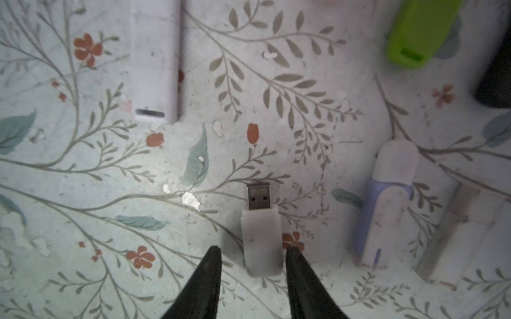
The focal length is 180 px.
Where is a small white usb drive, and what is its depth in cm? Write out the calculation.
Position in the image: (261, 238)
Opposite edges: (257, 182), (265, 276)
Apparent span = √((265 - 257)² + (276 - 182)²) = 94 px
Actual span ≈ 5.0 cm
Distance from the camera = focal length · actual span / apparent span = 180 · 5.0 / 94 = 9.6 cm
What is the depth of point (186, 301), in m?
0.062
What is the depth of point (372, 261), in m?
0.095
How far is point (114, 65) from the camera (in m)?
0.084
